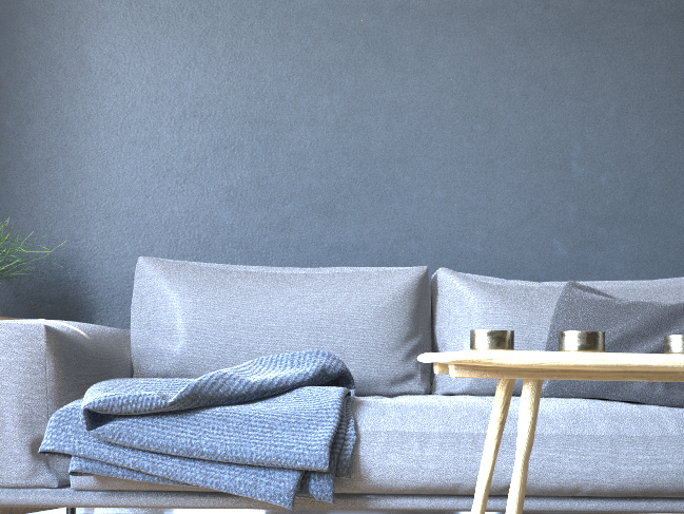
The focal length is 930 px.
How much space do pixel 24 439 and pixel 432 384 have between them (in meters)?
1.19

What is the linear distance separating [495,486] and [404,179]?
1288 mm

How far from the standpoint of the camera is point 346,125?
307 cm

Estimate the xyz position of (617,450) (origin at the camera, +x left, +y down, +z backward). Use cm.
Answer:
(-61, 43, -206)

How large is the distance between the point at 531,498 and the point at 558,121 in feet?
4.79

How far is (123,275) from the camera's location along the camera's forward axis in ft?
9.86

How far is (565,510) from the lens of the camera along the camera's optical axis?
6.72 ft

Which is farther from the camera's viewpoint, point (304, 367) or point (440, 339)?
point (440, 339)

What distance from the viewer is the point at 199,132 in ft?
10.0

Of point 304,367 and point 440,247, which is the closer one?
point 304,367

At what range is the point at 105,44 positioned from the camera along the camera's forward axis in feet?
10.1

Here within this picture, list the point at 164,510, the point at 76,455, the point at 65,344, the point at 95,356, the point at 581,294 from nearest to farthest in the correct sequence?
the point at 76,455, the point at 65,344, the point at 95,356, the point at 581,294, the point at 164,510

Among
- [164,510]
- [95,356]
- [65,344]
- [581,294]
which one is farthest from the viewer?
[164,510]

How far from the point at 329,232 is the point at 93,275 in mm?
765

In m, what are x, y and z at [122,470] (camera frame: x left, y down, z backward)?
(0.46, 0.45, -1.97)

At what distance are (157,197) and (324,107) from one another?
616 mm

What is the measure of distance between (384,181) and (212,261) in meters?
0.61

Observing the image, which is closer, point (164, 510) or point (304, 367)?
point (304, 367)

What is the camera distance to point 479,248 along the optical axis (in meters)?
3.05

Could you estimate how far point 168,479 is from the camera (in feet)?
6.46

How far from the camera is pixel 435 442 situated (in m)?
2.06

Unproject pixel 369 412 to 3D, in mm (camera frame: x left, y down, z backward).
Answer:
(-63, 358, -2154)

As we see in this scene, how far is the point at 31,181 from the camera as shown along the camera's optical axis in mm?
3025
